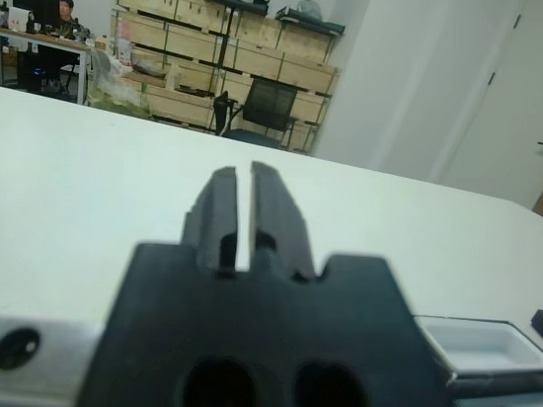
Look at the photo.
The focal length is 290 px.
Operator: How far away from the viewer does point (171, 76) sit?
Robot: Measured from the camera, point (171, 76) is 2.7m away.
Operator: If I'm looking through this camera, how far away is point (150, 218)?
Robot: The range from the camera to point (150, 218) is 0.3m.
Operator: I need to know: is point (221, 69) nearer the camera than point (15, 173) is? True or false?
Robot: false
